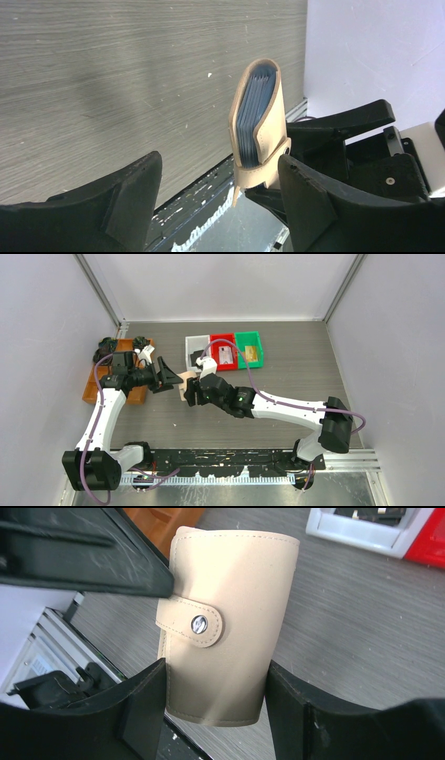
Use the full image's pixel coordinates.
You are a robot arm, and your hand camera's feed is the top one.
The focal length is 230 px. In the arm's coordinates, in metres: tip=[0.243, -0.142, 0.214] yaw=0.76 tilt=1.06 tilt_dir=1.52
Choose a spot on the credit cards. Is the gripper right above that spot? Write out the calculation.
Credit cards: pixel (255, 112)
Spot straight below the gripper: (87, 119)
Error right in the picture ~ 0.009 m
Error up in the picture ~ 0.029 m
Picture right, in the arm's axes = (cos(yaw), sin(yaw)) = (cos(0.76), sin(0.76)) = (0.725, 0.689)
Picture up, in the arm's axes = (-sin(yaw), cos(yaw)) = (-0.689, 0.725)
Move = error right * picture right + error up * picture up = 0.009 * (0.725, 0.689) + 0.029 * (-0.689, 0.725) = (-0.013, 0.027) m
Goal = tip + move = (0.243, -0.142) + (-0.013, 0.027) = (0.230, -0.115) m
Distance to move = sqrt((-0.013)**2 + 0.027**2) = 0.030 m
Lined up (within 0.02 m)? 0.030 >= 0.02, so no
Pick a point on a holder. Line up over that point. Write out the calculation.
Holder: pixel (273, 121)
Spot straight below the gripper: (87, 119)
Error right in the picture ~ 0.020 m
Error up in the picture ~ 0.022 m
Picture right, in the arm's axes = (cos(yaw), sin(yaw)) = (cos(0.76), sin(0.76)) = (0.725, 0.689)
Picture up, in the arm's axes = (-sin(yaw), cos(yaw)) = (-0.689, 0.725)
Move = error right * picture right + error up * picture up = 0.020 * (0.725, 0.689) + 0.022 * (-0.689, 0.725) = (-0.001, 0.030) m
Goal = tip + move = (0.243, -0.142) + (-0.001, 0.030) = (0.242, -0.112) m
Distance to move = sqrt((-0.001)**2 + 0.030**2) = 0.030 m
Lined up before moving (within 0.02 m)? 0.030 >= 0.02, so no
